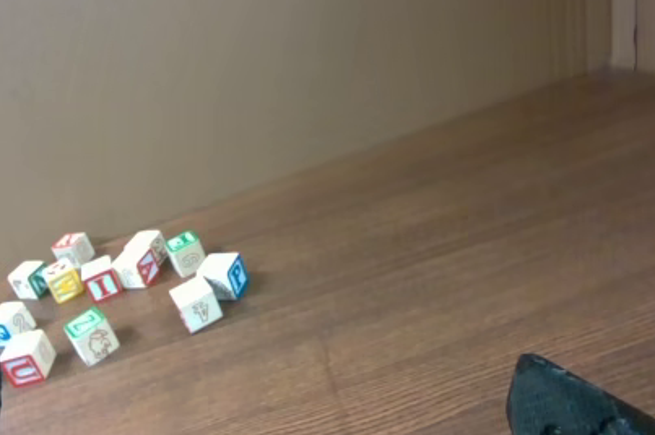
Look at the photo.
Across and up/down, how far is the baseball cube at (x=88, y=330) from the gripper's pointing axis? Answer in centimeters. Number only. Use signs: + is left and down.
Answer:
[13.7, 21.5]
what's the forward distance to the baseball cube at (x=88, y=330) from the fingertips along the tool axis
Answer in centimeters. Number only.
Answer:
26.9
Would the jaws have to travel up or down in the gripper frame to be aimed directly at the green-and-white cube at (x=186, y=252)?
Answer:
down
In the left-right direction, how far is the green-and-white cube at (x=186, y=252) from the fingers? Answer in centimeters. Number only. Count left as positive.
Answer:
6.8
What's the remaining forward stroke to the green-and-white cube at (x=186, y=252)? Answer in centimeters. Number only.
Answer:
36.0
